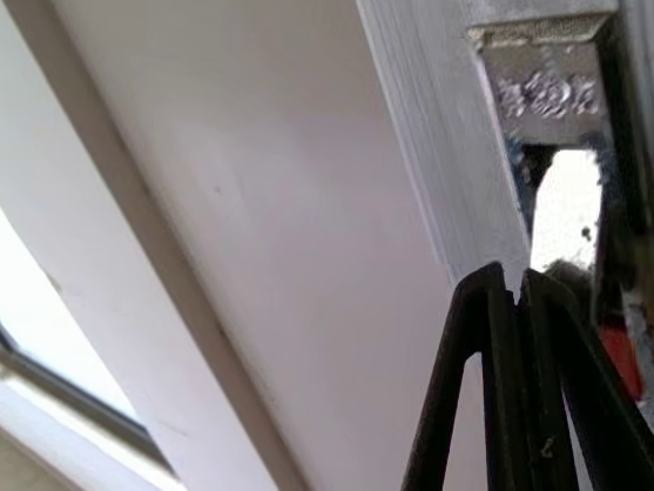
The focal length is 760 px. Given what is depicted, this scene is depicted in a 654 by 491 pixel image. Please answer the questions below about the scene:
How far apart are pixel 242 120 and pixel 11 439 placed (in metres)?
2.543

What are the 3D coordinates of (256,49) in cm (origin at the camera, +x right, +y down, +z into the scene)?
(-4.5, -13.3, 55.7)

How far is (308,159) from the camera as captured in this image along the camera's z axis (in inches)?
23.06

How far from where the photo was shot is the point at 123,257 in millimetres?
911

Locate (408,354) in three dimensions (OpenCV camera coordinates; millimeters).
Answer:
(69, 92, 637)

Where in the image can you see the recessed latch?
[571, 206]

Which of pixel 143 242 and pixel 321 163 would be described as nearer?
pixel 321 163

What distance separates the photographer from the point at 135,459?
164.7 cm

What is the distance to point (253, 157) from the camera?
25.39 inches

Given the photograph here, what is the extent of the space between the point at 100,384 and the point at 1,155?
2.822 ft

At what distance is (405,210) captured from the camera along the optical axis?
0.532m

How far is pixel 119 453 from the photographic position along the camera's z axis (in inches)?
67.16

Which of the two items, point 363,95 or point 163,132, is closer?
point 363,95

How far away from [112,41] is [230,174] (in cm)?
15.4

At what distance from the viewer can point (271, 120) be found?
59.5 centimetres

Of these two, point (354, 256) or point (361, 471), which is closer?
point (354, 256)

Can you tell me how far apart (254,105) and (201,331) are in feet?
1.276

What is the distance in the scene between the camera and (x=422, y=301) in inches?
22.87
